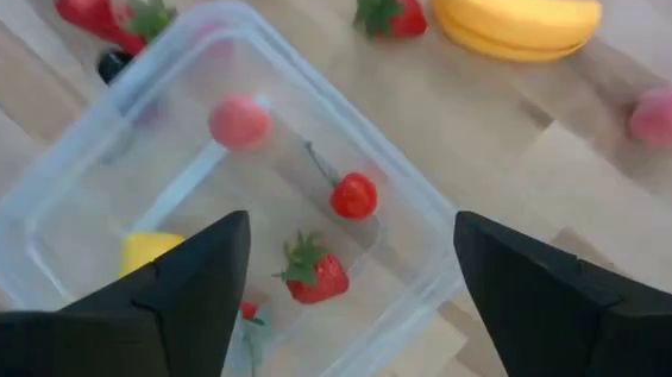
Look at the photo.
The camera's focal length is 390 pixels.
- Pushing it away from the image centre, which direction does the banana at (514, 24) go: right or left?
= right
- Of the red strawberry at (390, 12) and the smooth pink ball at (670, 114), how many sit further left in the photo than the smooth pink ball: none or one?
= one
- If the red strawberry at (390, 12) were pushed directly away from the smooth pink ball, would it move to the left or right in the image?
= left
- On which side of the banana, left or right as the camera sees it, should a brace go so it doesn't tip when the gripper pulls it sideways?
= left
